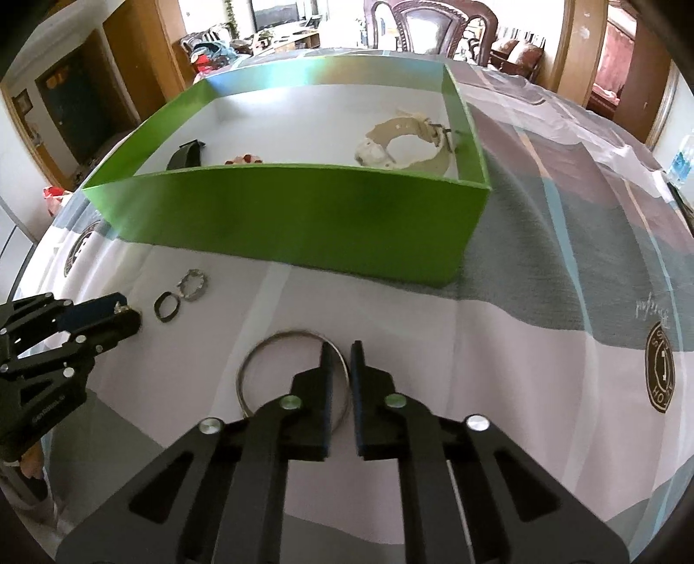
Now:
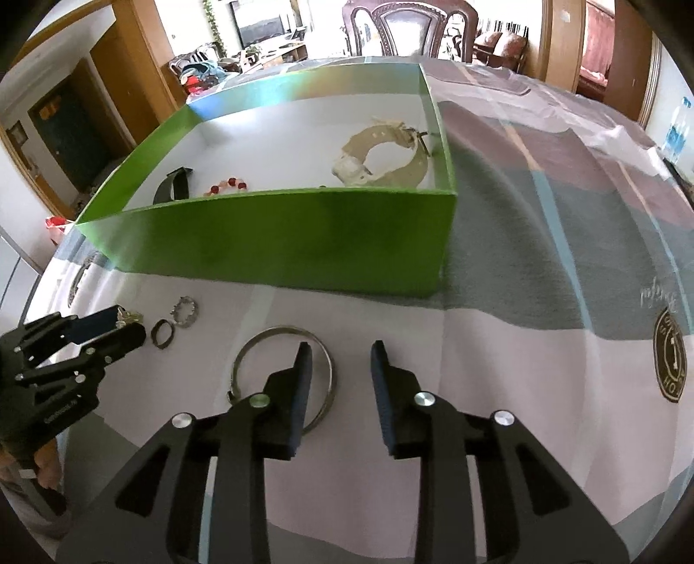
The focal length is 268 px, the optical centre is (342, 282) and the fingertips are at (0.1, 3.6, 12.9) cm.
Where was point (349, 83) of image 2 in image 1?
[373, 74]
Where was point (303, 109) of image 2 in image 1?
[323, 94]
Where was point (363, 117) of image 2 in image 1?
[388, 108]
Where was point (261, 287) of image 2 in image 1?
[275, 264]
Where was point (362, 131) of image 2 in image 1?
[387, 121]
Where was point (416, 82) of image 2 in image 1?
[440, 80]
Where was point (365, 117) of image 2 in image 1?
[389, 108]
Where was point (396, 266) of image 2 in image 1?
[418, 253]
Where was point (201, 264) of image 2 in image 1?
[213, 237]
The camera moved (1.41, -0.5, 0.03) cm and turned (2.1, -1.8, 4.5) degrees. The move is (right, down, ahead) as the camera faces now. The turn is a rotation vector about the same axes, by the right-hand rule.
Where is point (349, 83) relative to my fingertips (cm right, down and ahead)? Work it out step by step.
Same point in image 1: (373, 74)
Lens distortion: too large to triangulate
Depth by eye ≈ 21.0 cm
Right of the camera ≈ 0.7 cm
Down from the camera ≈ -19.6 cm
Offset = (right, down, depth) − fingertips = (0.7, -19.6, 21.0) − (0.1, 3.6, 12.9) = (0.6, -23.2, 8.1) cm
Between the fingers? no
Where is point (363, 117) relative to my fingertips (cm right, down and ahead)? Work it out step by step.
Same point in image 1: (388, 108)
Lens distortion: too large to triangulate
Depth by eye ≈ 23.9 cm
Right of the camera ≈ 2.2 cm
Down from the camera ≈ -17.0 cm
Offset = (right, down, depth) − fingertips = (2.2, -17.0, 23.9) − (0.1, 3.6, 12.9) = (2.1, -20.6, 11.0) cm
Between the fingers? no
